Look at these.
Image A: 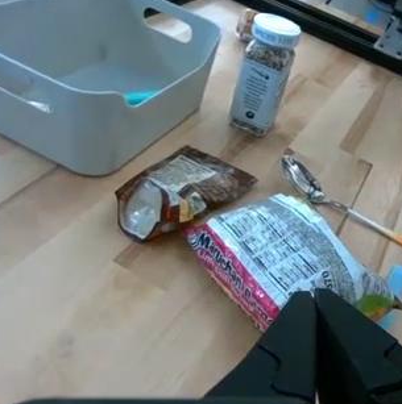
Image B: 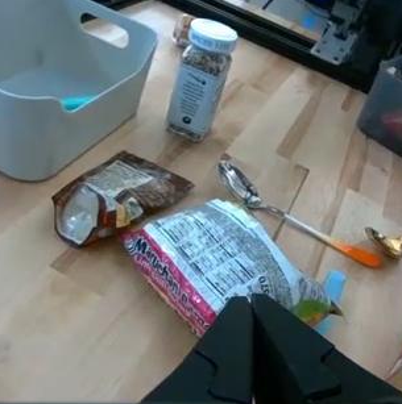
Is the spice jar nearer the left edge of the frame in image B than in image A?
yes

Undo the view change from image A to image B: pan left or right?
left

